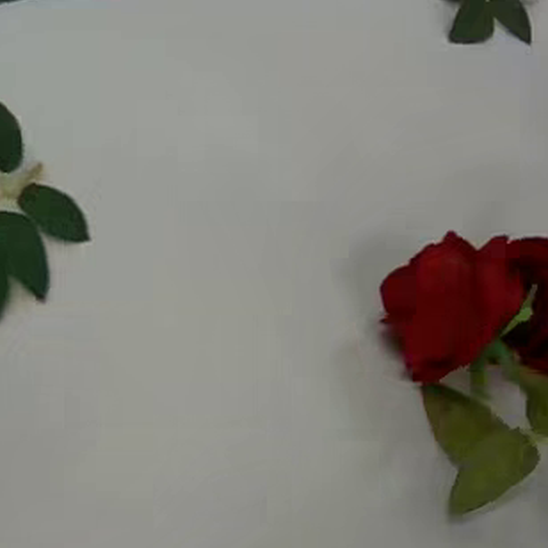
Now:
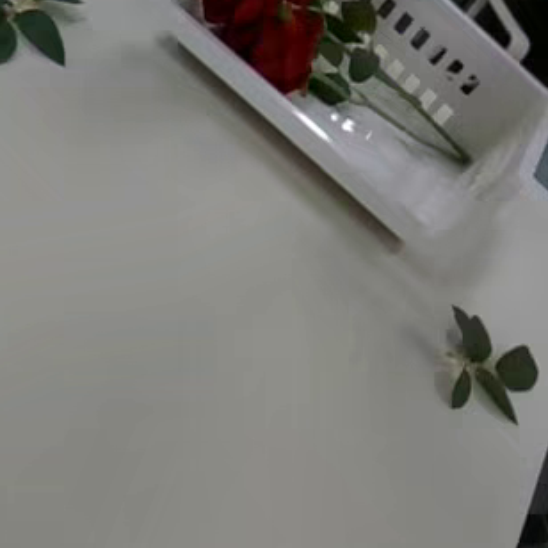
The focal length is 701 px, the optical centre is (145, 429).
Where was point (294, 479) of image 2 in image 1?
out of view
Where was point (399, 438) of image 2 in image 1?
out of view
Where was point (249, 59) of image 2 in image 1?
out of view
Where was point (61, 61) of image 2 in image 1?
[528, 42]
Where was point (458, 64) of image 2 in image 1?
out of view
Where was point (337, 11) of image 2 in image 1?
out of view
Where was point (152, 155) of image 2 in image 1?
out of view
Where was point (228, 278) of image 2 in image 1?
out of view
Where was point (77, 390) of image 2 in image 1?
out of view
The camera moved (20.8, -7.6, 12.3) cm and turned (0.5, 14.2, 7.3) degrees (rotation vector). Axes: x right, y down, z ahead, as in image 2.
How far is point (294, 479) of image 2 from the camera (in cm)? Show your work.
Same point in image 1: out of view, so can't triangulate
Estimated depth ≈ 47.5 cm
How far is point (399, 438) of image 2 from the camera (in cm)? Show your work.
Same point in image 1: out of view, so can't triangulate
Estimated depth ≈ 54.3 cm
